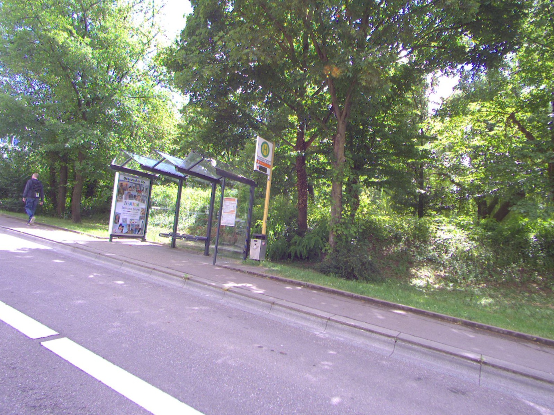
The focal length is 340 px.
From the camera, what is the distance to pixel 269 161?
32.5 feet

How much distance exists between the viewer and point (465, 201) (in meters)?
21.1

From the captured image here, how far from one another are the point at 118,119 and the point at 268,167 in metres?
9.08

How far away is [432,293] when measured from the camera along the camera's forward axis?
9146 mm

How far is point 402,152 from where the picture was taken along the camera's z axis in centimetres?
1148

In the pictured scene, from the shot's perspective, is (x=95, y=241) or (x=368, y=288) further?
(x=95, y=241)

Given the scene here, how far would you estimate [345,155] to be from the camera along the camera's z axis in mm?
9756

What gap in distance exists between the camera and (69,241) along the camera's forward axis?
9723mm

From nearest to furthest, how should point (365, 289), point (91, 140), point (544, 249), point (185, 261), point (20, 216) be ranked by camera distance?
point (365, 289)
point (185, 261)
point (544, 249)
point (91, 140)
point (20, 216)

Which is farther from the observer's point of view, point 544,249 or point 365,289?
point 544,249

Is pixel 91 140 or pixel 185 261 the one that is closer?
pixel 185 261

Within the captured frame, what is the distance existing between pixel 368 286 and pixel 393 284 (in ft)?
5.11

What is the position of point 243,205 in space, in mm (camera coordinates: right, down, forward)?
(-1492, -69, 15308)

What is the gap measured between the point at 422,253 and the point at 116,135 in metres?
12.8

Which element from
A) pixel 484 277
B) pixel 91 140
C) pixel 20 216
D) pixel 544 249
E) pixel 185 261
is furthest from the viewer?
pixel 20 216

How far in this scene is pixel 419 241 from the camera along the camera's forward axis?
42.3ft

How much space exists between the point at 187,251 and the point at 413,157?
8133 millimetres

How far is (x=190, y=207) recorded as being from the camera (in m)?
18.7

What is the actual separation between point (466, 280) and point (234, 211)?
726 cm

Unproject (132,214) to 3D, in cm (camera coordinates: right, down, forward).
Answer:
(-498, 25, 1177)

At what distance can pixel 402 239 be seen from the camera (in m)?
13.1

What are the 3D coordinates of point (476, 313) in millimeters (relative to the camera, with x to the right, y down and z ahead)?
(3889, 1989, 6590)

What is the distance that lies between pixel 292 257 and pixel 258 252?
2.71 metres
